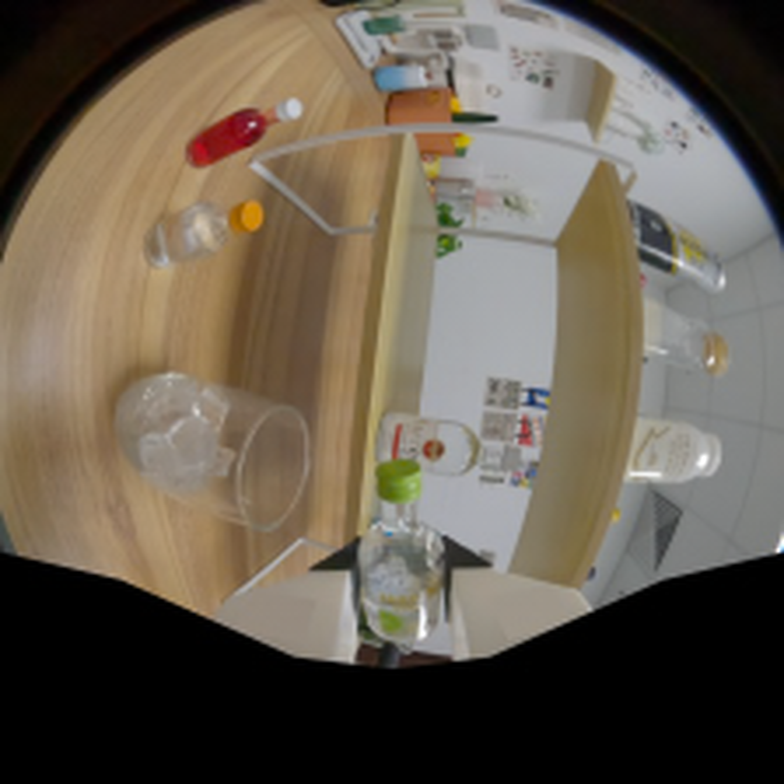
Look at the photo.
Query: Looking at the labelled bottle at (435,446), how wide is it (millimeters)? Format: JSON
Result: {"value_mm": 33}
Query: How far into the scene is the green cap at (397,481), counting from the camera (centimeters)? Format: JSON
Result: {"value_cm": 9.9}
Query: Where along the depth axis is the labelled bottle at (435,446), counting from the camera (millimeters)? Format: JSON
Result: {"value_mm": 193}
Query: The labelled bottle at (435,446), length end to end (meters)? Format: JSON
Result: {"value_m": 0.065}
